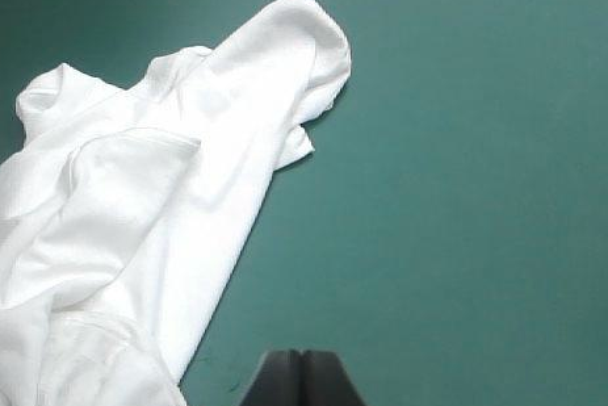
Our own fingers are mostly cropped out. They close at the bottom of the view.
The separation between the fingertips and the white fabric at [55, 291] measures 27 centimeters.
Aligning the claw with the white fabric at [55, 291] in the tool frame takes 13 centimeters to the left and 9 centimeters down.
